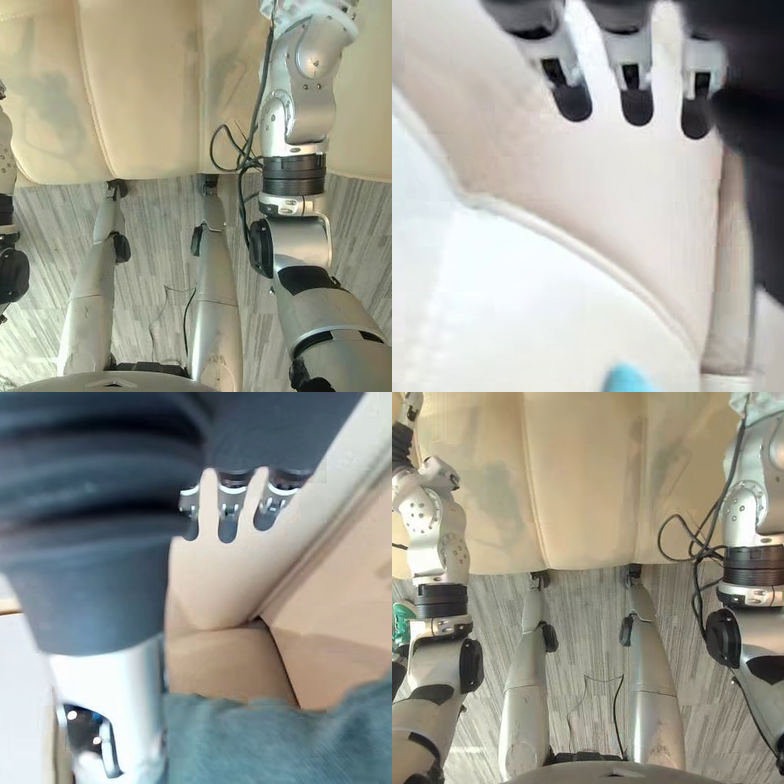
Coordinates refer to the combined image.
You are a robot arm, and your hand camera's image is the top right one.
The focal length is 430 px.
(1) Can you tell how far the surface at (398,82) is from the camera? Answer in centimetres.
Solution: 15.5 centimetres.
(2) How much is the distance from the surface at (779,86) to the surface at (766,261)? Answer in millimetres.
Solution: 27 millimetres.
